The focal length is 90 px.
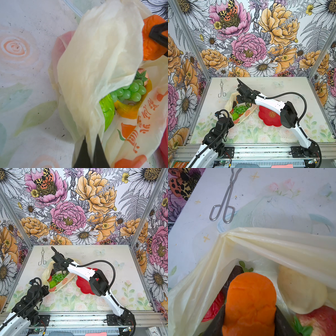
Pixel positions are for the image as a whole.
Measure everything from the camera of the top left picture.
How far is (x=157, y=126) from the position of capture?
0.152m

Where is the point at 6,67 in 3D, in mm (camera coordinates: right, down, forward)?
(-110, -23, 144)

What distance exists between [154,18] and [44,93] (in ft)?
0.686

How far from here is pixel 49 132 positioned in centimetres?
14.9

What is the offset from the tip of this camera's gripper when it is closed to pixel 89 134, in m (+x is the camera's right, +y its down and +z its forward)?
(-0.003, -0.007, -0.013)

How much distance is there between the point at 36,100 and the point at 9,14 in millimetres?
140

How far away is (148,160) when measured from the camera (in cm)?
23.2

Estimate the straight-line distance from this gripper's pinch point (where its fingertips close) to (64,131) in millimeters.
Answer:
78

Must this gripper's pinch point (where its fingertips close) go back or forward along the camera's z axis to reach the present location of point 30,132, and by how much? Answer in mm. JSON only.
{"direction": "forward", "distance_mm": 44}

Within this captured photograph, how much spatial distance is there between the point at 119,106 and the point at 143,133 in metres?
0.061

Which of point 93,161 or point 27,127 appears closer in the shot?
point 93,161

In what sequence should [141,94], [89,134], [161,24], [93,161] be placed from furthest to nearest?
[141,94] > [161,24] > [89,134] > [93,161]

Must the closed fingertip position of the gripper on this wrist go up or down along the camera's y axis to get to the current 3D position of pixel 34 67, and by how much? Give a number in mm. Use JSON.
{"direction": "up", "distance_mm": 73}

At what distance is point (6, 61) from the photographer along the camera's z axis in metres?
0.145

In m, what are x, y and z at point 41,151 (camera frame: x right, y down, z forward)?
(-0.058, 0.088, 0.140)

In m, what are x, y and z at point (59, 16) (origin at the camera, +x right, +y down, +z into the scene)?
(-0.054, -0.139, 0.208)

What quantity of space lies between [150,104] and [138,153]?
0.291 feet

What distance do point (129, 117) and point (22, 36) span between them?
0.244 m

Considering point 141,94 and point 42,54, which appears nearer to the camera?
point 42,54

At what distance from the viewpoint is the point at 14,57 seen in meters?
0.151

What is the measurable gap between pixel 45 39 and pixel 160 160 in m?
0.406

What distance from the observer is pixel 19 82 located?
0.147 m

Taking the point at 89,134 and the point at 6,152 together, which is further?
the point at 6,152

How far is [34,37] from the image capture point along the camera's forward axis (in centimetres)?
17.2

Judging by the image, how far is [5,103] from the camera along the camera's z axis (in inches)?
5.30

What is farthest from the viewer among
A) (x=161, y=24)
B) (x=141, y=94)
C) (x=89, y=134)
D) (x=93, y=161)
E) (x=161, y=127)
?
(x=141, y=94)

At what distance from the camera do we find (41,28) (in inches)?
7.20
